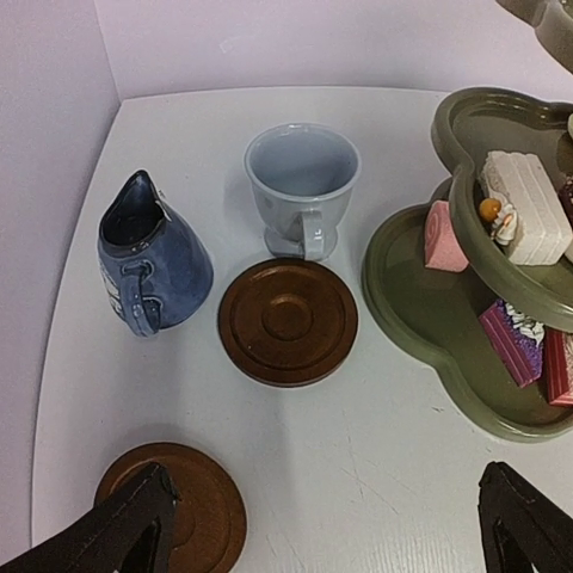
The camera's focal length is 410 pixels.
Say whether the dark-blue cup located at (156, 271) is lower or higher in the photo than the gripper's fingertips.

higher

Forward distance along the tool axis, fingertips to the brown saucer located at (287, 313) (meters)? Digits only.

0.216

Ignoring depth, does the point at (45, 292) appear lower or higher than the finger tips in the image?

higher

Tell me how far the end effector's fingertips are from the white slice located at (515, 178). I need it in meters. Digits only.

0.188

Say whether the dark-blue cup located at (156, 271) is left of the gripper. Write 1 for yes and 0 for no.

1

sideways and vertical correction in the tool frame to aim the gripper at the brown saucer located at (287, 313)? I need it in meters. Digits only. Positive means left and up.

0.035, -0.073

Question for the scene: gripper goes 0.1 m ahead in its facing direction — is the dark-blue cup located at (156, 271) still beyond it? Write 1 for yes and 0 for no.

1

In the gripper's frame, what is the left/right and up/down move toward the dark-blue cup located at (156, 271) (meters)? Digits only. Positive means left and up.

0.122, -0.022

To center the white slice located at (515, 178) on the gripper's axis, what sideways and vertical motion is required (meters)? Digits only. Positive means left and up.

-0.103, 0.050

